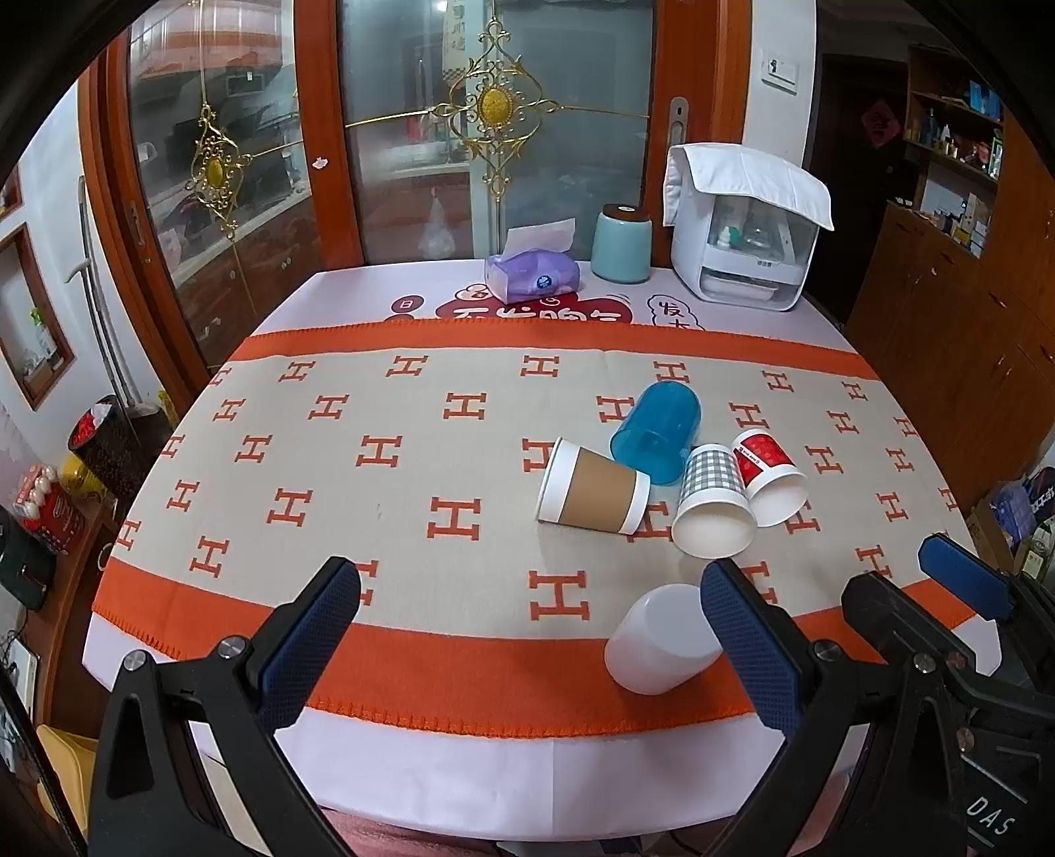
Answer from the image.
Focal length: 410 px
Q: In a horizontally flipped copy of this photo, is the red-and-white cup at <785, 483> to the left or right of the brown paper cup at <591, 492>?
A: Left.
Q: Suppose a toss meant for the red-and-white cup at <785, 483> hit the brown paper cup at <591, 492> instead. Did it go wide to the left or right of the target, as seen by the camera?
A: Left.
